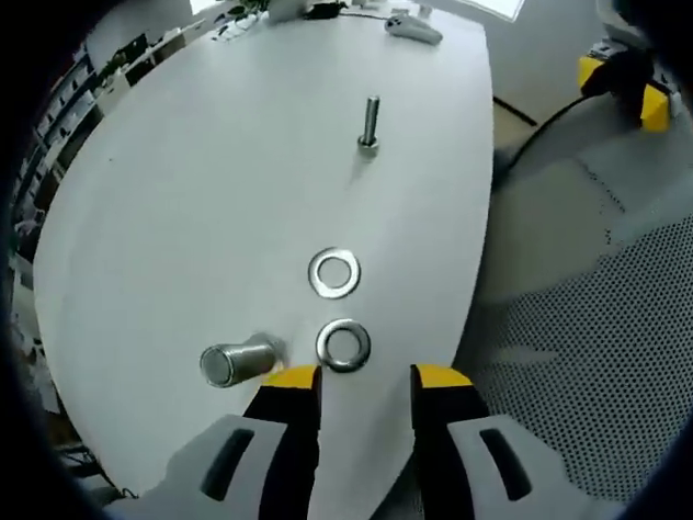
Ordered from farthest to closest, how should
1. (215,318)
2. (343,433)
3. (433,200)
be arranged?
(433,200) → (215,318) → (343,433)

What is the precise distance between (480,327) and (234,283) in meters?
0.203

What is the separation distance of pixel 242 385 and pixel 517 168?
1.095ft

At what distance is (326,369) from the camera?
14.6cm

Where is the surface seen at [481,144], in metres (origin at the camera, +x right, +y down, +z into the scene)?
(0.158, -0.139, 0.218)

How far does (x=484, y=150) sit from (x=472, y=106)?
10.3 cm

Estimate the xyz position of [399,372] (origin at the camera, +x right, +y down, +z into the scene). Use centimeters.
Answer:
(3.6, 7.8, 14.5)

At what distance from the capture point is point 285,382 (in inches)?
3.46

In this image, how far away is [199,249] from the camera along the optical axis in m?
0.173

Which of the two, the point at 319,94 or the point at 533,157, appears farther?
the point at 319,94

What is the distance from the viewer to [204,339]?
0.492ft

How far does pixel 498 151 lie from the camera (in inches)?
8.58

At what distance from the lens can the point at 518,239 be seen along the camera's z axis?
0.605ft

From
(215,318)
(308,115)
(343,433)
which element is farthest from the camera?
(308,115)

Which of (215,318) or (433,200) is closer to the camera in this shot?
(215,318)

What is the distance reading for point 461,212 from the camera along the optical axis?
18.5cm

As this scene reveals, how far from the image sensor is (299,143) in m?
0.209

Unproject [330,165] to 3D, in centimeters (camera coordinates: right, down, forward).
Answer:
(-1.5, -8.6, 19.9)

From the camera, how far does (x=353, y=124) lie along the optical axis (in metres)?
0.219

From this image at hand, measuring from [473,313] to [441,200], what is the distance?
10.2 centimetres

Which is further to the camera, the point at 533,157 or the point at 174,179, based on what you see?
the point at 174,179

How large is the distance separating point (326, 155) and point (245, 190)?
0.268 feet

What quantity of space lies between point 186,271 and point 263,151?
135mm
